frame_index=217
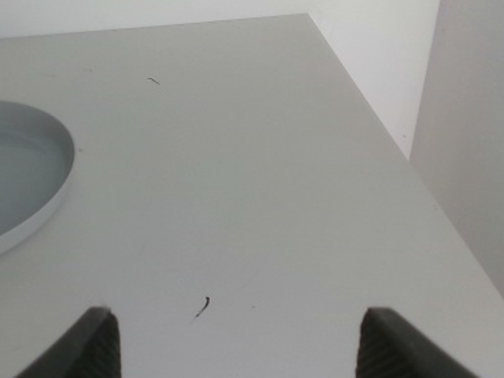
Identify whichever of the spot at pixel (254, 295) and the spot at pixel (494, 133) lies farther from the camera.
The spot at pixel (494, 133) lies farther out.
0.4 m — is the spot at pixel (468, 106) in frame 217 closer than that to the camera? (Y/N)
N
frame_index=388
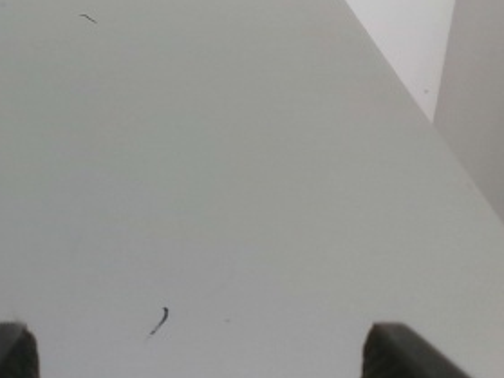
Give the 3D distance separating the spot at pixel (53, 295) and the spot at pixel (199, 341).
I'd say 0.065 m.
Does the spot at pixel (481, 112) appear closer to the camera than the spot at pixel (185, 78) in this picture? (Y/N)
N
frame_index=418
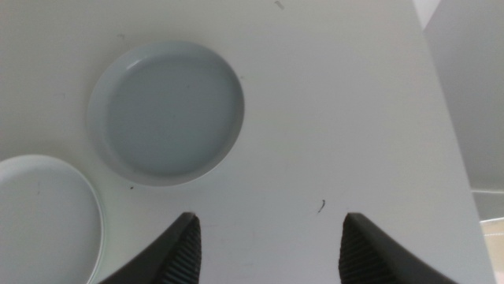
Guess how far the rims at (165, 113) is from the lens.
It's about 0.431 m away.
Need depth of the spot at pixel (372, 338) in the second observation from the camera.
It's about 0.114 m away.
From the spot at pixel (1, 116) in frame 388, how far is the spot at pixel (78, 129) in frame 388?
~0.045 m
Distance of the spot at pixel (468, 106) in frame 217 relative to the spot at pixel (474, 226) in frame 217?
About 0.125 m, straight-line.
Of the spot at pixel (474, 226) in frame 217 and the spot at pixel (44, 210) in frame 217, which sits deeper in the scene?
The more distant is the spot at pixel (474, 226) in frame 217.
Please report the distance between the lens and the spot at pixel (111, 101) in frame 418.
Maybe 0.438 m.
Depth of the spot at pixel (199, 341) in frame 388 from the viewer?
I'd say 0.320 m.
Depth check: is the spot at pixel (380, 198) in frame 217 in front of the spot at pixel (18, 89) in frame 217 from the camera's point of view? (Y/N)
Y
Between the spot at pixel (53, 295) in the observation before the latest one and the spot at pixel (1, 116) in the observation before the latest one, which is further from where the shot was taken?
It's the spot at pixel (1, 116) in the observation before the latest one.
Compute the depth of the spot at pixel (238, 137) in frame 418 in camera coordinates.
The camera is 0.400 m from the spot at pixel (238, 137) in frame 418.
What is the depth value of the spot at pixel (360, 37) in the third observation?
0.436 m or so.
